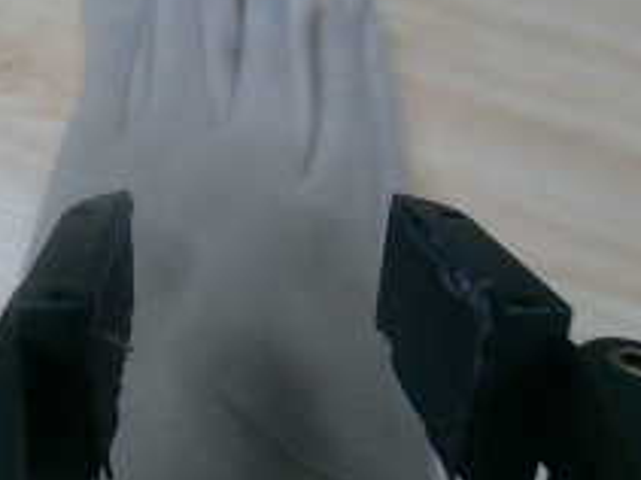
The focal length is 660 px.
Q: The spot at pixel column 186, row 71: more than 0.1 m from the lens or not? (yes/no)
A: yes
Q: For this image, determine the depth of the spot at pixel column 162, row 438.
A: 0.108 m
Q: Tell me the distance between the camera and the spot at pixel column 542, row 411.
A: 0.074 m
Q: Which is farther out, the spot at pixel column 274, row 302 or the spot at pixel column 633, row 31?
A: the spot at pixel column 633, row 31
